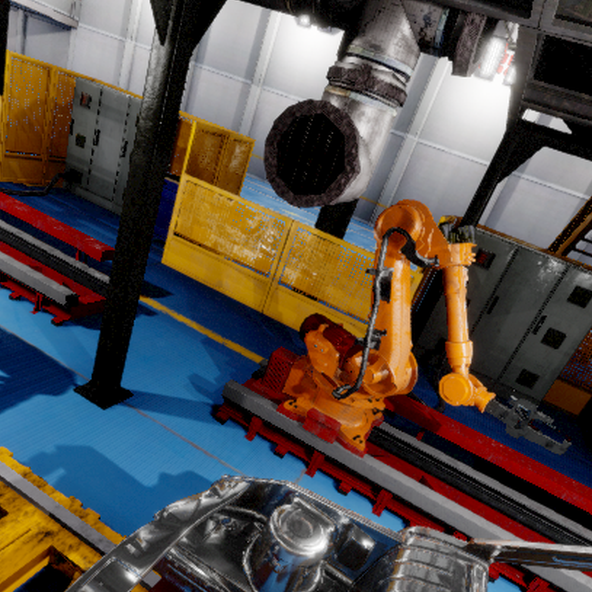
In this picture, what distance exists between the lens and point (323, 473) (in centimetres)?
408

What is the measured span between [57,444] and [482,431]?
5095 mm

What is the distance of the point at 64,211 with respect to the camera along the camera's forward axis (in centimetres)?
870

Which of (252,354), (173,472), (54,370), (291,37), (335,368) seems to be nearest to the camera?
(173,472)

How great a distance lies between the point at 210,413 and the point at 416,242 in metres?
2.42

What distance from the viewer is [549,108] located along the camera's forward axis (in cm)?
433

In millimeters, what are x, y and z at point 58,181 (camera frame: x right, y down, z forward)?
(-5201, -2447, 10314)

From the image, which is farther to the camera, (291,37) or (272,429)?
(291,37)

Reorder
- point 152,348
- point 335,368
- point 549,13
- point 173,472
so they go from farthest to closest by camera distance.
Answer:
point 152,348 → point 335,368 → point 173,472 → point 549,13

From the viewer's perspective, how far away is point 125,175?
945cm

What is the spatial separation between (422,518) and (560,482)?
1.39m

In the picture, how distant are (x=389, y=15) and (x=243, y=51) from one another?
2352cm

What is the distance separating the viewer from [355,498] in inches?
154

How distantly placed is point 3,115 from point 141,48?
65.6ft

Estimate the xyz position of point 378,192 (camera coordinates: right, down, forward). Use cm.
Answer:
(378, -461, 2257)

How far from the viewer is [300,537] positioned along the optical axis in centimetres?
190

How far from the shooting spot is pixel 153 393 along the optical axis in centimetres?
433

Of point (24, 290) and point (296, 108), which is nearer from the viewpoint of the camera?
point (296, 108)

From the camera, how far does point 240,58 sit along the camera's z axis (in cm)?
2408

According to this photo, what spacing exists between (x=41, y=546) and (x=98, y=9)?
30.9 metres

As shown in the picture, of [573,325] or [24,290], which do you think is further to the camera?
[573,325]

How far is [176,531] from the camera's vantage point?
182 cm

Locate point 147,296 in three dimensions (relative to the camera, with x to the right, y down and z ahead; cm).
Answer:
(-207, 3, 643)
